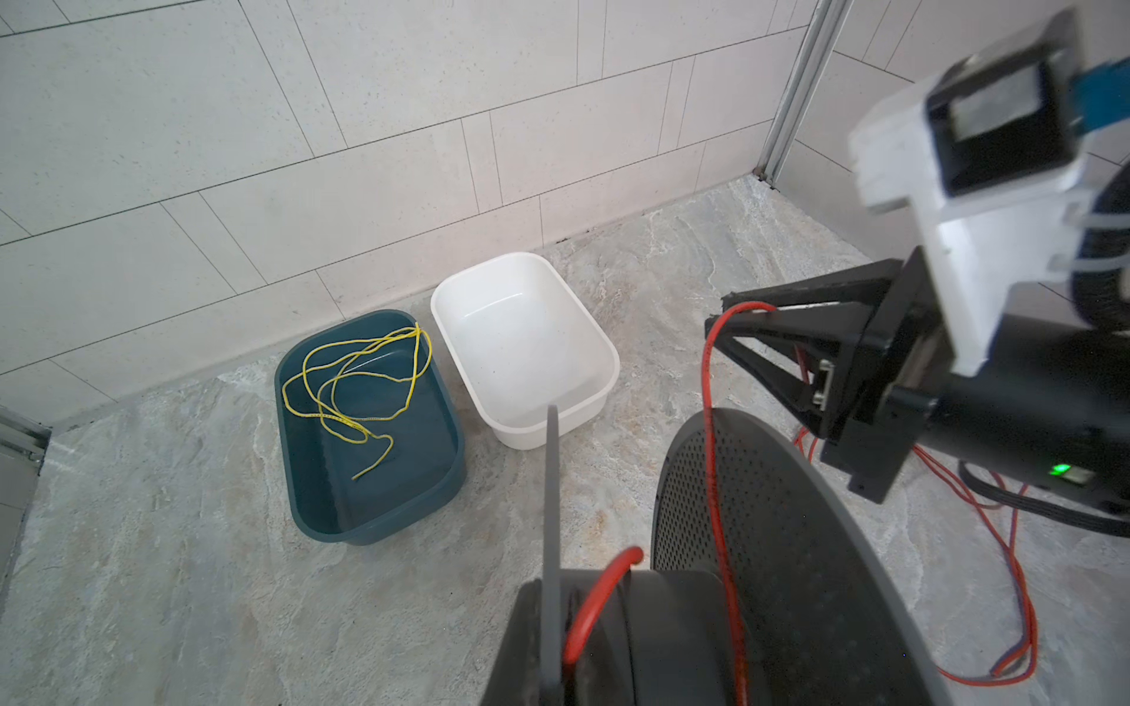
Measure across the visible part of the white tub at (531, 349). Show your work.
Real size ≈ 17.5 cm
Edge pixels: (462, 377), (589, 313)
Size in pixels = √((589 − 462)² + (377 − 313)²) = 142 px
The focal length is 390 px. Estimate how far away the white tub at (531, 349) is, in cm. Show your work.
Depth = focal length × real size / size in pixels = 390 × 17.5 / 142 = 48.1 cm
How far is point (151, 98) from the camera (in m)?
0.358
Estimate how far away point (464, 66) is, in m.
0.446
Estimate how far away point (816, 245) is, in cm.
61.0
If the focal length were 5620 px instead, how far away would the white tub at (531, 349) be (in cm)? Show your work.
Depth = focal length × real size / size in pixels = 5620 × 17.5 / 142 = 692.6 cm
